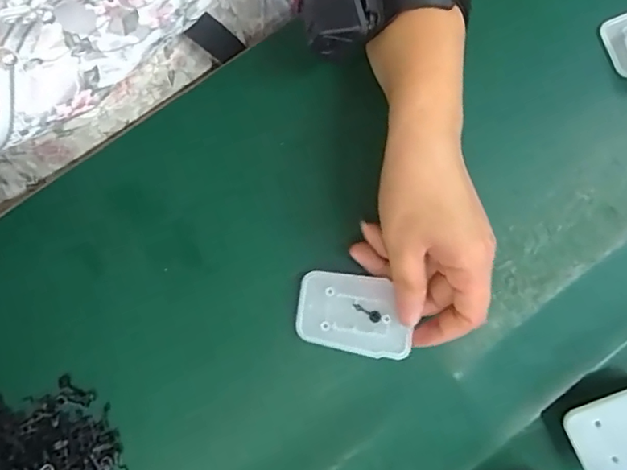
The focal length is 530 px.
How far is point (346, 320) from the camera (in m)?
0.312
